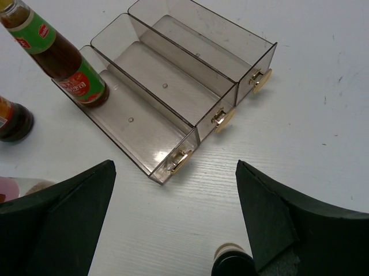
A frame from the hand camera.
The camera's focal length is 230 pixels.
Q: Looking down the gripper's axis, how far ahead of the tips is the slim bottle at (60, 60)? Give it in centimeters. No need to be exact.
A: Roughly 17 cm ahead of the tips.
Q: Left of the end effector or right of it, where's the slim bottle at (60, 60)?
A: Going by the photo, left.
